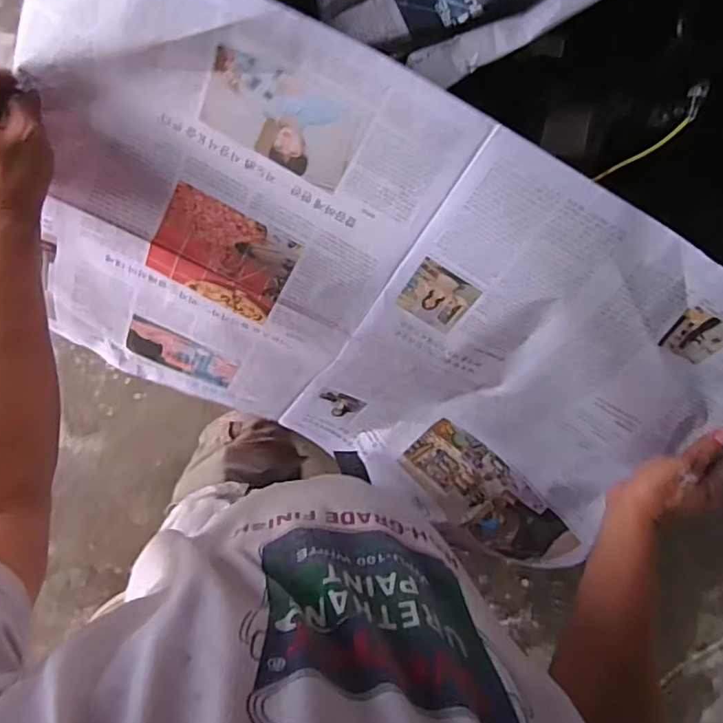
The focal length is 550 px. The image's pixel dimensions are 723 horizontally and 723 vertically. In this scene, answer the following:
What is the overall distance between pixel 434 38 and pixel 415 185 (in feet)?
0.917

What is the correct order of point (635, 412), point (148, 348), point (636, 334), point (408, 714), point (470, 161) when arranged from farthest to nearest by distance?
1. point (148, 348)
2. point (635, 412)
3. point (636, 334)
4. point (470, 161)
5. point (408, 714)

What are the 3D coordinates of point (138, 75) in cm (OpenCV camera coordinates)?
(-18.9, -24.5, 44.2)

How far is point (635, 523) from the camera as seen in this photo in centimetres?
52.5

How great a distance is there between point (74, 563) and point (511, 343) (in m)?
1.272

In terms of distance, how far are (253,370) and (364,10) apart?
1.460ft

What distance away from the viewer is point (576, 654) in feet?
1.682

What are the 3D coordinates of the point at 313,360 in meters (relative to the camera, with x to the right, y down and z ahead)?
(-0.053, -0.008, 0.631)

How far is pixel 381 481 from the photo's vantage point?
769 millimetres

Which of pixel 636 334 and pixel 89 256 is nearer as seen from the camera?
pixel 636 334

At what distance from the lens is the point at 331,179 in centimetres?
47.3

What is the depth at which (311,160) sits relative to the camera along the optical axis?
46.5 centimetres

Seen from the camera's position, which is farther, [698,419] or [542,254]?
[698,419]

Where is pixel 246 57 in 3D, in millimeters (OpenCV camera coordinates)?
(-91, -243, 408)

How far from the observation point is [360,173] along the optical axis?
0.460m

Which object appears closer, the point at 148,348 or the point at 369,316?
the point at 369,316

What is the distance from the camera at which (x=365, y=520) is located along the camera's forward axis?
0.443m

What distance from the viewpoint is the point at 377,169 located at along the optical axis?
0.454 m

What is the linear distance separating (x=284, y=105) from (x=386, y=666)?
1.288 feet

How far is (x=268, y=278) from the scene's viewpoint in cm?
55.6

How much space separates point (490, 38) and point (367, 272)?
0.335 m

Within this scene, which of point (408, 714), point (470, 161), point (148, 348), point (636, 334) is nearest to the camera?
point (408, 714)

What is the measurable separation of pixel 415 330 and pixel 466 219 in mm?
137
